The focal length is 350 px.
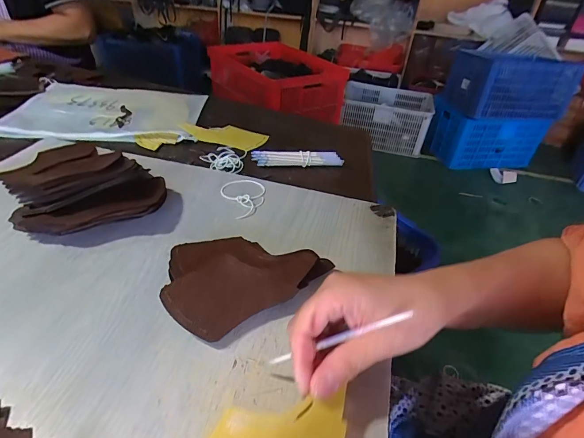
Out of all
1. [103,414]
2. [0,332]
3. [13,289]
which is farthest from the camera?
[13,289]

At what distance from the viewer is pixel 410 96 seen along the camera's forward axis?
2.65 metres

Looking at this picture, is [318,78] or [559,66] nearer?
[318,78]

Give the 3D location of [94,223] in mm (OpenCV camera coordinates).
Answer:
(-214, 5, 376)

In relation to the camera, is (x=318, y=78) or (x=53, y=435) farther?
(x=318, y=78)

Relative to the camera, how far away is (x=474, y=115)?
208.9 cm

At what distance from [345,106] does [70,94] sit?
198.9cm

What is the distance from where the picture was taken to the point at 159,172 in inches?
19.98

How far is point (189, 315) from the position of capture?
0.30 meters

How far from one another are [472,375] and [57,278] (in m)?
0.68

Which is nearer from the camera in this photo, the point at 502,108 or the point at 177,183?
the point at 177,183

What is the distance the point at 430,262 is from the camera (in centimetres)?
106.1

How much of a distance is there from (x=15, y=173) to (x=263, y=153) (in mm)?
348

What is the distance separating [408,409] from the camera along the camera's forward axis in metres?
0.45

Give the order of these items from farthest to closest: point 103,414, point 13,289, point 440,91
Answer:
point 440,91 > point 13,289 > point 103,414

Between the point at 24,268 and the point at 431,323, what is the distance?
0.39 m

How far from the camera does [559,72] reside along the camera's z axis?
210.0 centimetres

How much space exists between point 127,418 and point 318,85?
6.264ft

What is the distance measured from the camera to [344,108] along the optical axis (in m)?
2.46

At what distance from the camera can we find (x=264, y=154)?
0.55 m

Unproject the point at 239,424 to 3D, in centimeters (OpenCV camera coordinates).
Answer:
(-3.4, 13.0, 22.0)

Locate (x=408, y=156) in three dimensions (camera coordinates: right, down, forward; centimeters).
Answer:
(81.5, -43.9, 243.6)

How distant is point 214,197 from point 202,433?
29.8 centimetres
